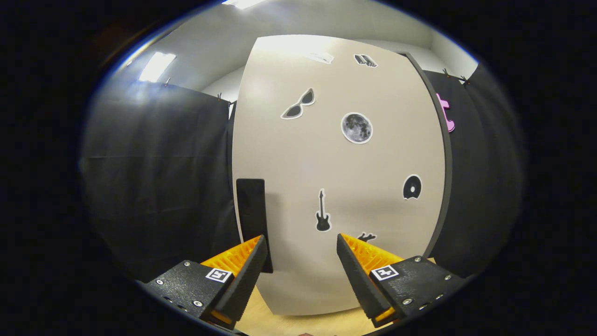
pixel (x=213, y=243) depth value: 0.821 m
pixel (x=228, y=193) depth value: 0.978 m
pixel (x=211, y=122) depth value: 0.857 m
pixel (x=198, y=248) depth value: 0.707 m
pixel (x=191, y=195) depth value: 0.734 m
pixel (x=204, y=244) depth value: 0.753 m
